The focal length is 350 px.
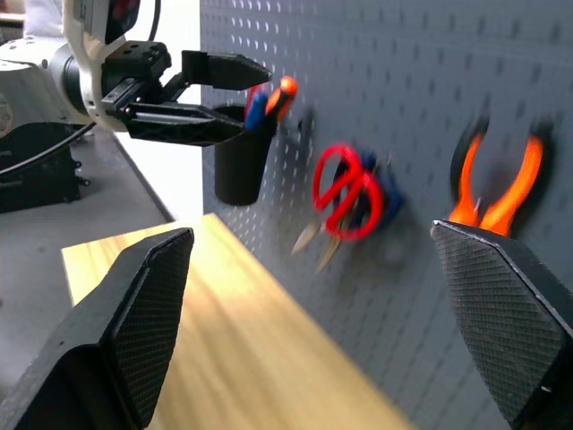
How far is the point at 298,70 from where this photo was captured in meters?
0.39

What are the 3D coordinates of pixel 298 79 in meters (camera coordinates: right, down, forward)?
(0.019, -0.152, 0.396)

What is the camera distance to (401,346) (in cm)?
36.5

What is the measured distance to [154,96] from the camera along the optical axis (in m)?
0.28

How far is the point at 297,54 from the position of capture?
15.27 inches

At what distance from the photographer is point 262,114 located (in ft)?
1.28

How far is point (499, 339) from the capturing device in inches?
2.95

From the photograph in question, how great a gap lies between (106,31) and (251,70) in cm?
11.2

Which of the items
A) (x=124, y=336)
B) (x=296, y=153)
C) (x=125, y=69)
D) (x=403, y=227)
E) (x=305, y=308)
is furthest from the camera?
(x=305, y=308)

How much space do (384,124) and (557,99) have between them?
0.13 meters

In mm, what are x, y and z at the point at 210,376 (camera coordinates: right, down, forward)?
(-88, 201, 434)

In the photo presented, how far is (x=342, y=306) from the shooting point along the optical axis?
0.45 m

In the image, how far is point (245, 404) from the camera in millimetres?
405

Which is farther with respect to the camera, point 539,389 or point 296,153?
point 296,153

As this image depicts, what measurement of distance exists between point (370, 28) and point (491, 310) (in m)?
0.29

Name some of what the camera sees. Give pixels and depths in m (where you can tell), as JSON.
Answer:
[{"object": "blue handle", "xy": [255, 107], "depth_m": 0.383}, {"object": "black cup", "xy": [237, 165]}]

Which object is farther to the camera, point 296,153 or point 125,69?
point 296,153

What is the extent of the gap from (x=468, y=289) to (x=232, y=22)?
0.52 m
